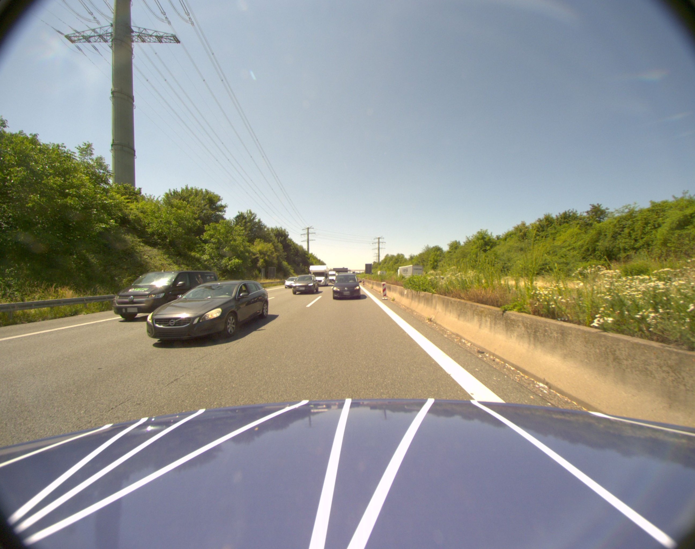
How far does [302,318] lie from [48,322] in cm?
1076

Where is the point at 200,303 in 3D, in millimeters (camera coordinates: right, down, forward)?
(-4672, 817, 7704)

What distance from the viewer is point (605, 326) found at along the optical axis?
2.78m

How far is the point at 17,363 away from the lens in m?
5.13

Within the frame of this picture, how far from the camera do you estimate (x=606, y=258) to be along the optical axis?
83.3 feet

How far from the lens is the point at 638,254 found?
925 inches

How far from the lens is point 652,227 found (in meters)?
22.8

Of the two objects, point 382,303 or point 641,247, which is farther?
point 641,247

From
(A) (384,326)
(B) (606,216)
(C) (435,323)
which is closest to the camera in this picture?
(C) (435,323)

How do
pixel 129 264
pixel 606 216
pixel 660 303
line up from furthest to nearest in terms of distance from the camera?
pixel 606 216 > pixel 129 264 > pixel 660 303

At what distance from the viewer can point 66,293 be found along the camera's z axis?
40.0ft

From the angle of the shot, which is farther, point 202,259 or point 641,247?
point 202,259

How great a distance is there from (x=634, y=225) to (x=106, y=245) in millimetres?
48621

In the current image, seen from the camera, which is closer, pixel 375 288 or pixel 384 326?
pixel 384 326

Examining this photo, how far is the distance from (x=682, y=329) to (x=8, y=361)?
11083 millimetres

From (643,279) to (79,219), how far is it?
4083cm

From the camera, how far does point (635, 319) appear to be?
2.80m

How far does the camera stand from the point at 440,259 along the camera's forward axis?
7464 cm

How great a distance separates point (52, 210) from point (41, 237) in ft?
5.31

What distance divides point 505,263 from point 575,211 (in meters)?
10.9

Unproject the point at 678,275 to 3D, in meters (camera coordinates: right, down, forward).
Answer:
(25.84, -0.16, 19.15)

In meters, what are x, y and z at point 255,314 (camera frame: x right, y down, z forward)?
(-3.02, 1.22, 7.90)

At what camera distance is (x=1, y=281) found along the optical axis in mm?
10722
